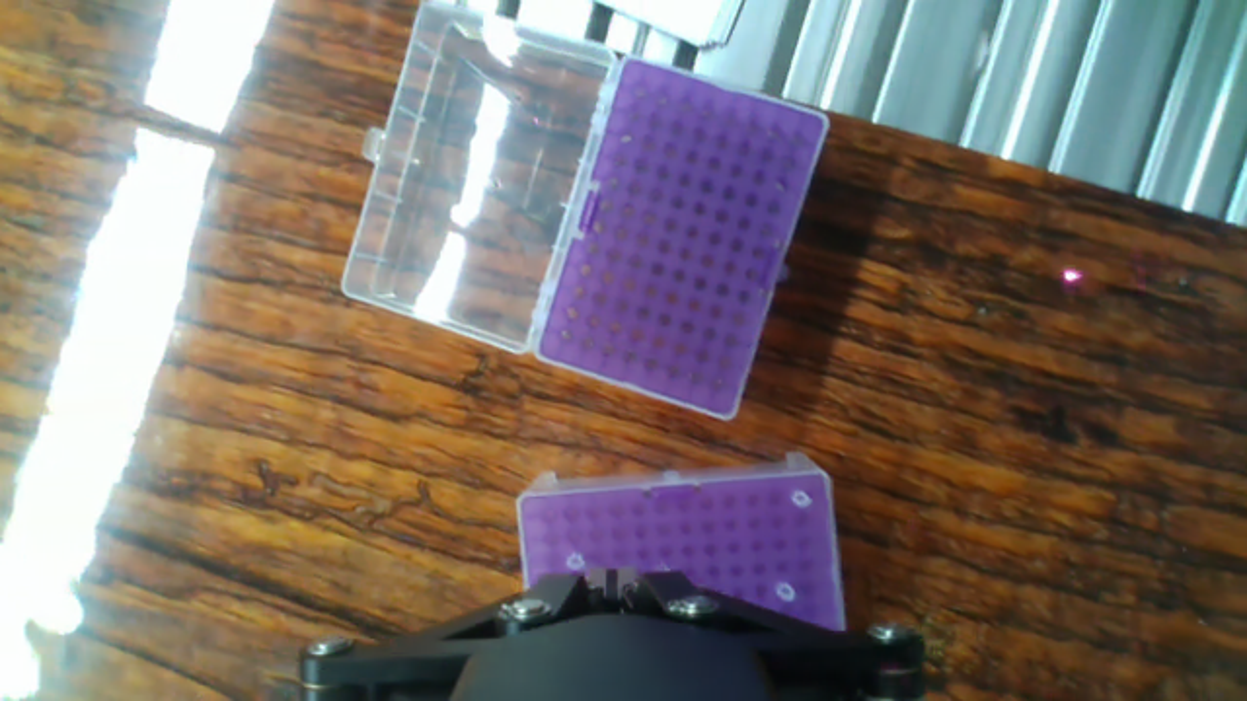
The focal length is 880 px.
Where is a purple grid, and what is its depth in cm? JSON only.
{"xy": [704, 166], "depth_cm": 33.8}
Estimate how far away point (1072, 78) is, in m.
0.377
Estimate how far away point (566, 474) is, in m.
0.392
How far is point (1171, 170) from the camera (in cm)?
37.7
